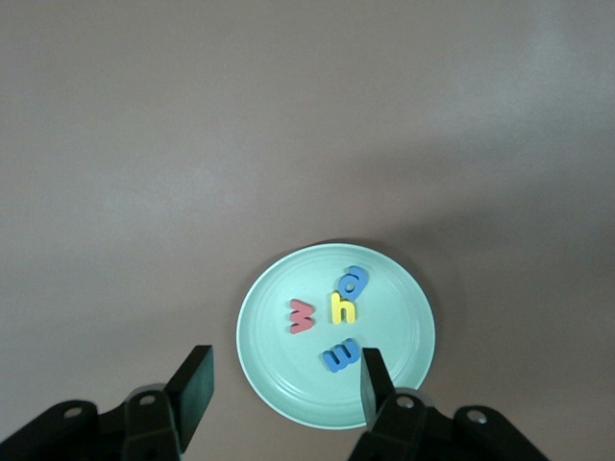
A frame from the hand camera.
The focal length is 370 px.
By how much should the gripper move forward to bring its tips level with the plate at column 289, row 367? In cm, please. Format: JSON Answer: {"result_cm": 23.1}
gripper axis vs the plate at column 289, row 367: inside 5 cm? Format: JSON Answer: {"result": false}
